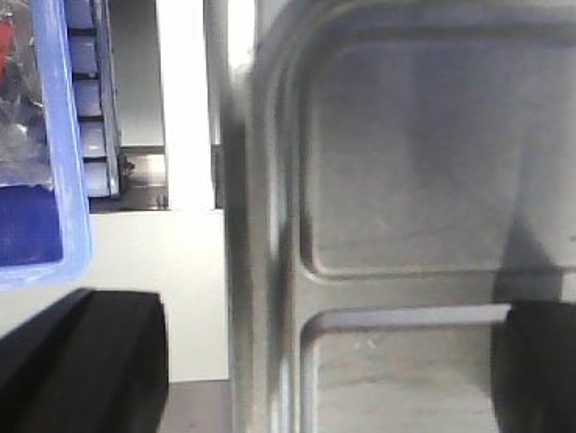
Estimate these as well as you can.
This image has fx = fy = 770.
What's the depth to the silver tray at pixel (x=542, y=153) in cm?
~11.0 centimeters.
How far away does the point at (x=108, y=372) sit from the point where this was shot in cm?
~9.7 centimeters.
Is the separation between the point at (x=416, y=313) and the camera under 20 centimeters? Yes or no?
Yes.
